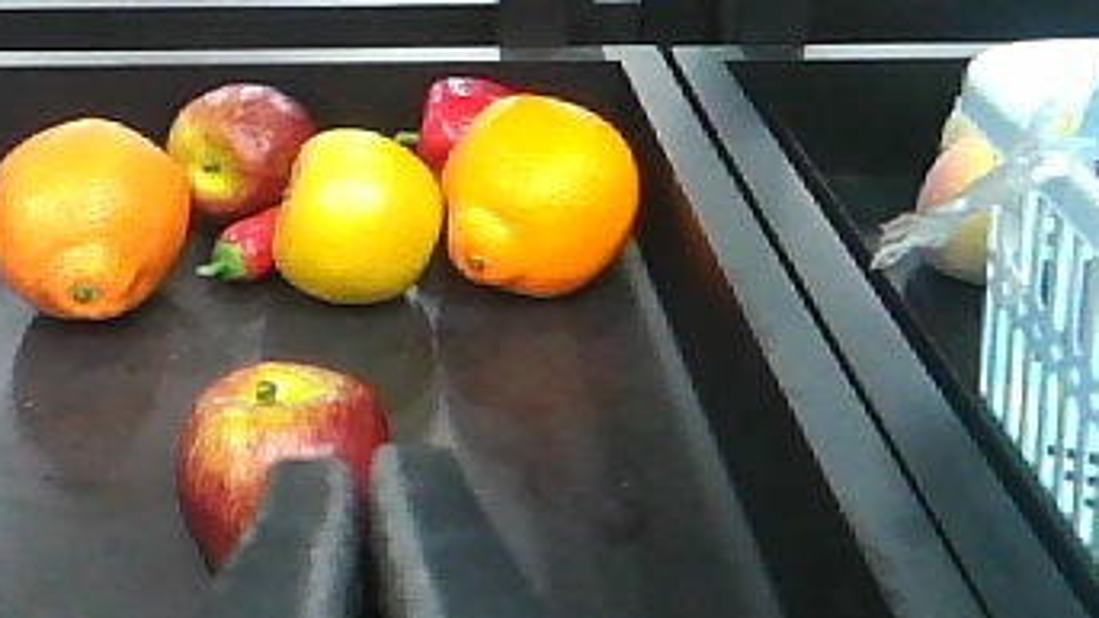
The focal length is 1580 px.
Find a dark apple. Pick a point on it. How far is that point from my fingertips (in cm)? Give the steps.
Where the fingertips would meet: at (360, 559), depth ≈ 12.0 cm
Dark apple: at (280, 408), depth ≈ 51.7 cm
Ahead = object depth − fingertip depth = 51.7 − 12.0 = 39.7 cm
Right of the fingertips ≈ -2.5 cm
Down from the fingertips ≈ 5.0 cm
Straight-line distance = √(ahead² + right² + down²) = √(39.7² + (-2.5)² + 5.0²) = 40.1 cm
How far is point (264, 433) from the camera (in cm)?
50.7
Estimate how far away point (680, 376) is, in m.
0.677
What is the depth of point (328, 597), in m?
0.093
